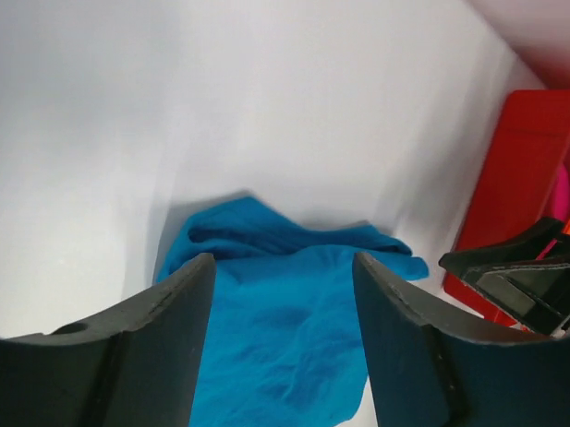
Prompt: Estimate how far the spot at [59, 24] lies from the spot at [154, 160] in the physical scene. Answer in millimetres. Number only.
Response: 74

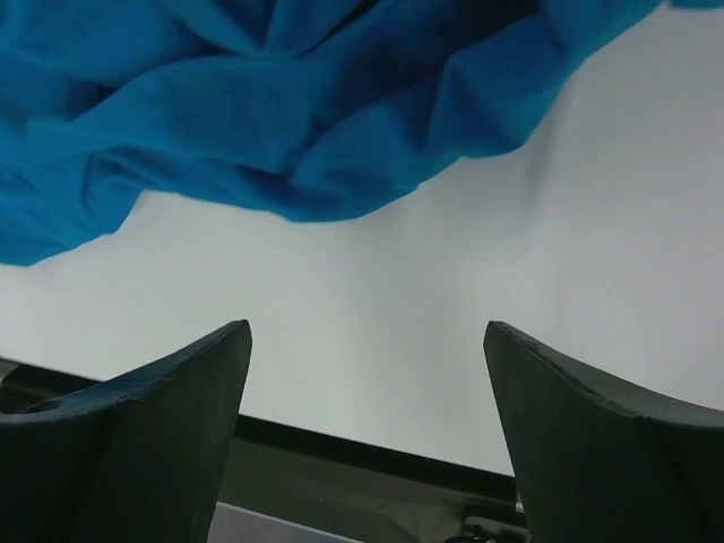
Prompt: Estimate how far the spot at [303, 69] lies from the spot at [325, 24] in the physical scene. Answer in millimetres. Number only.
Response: 19

